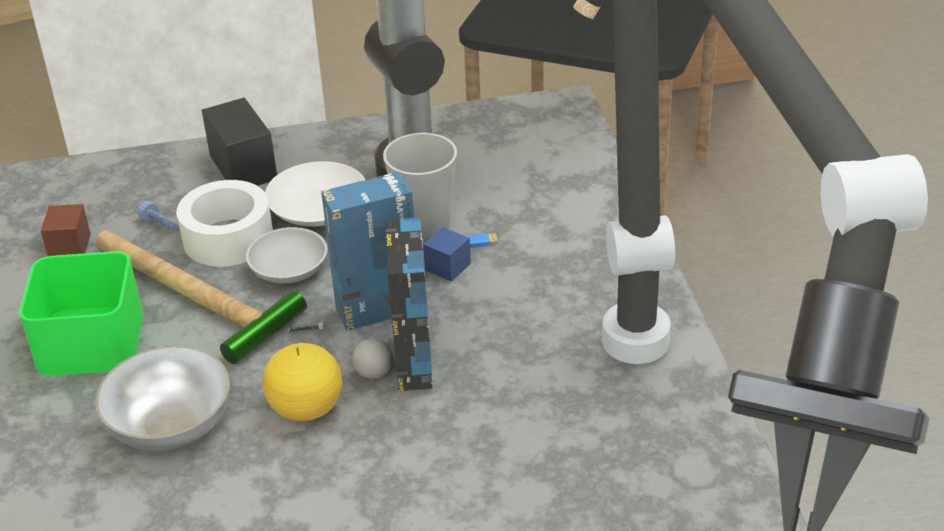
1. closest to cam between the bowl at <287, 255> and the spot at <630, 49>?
From the camera's viewpoint, the closer of the bowl at <287, 255> and the spot at <630, 49> is the spot at <630, 49>.
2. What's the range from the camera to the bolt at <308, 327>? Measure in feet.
The estimated depth of the bolt at <308, 327> from the camera is 5.2 feet.
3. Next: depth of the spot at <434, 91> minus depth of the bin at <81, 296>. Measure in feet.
Behind the bin at <81, 296>, at a greater camera distance, sits the spot at <434, 91>, by 5.9 feet.
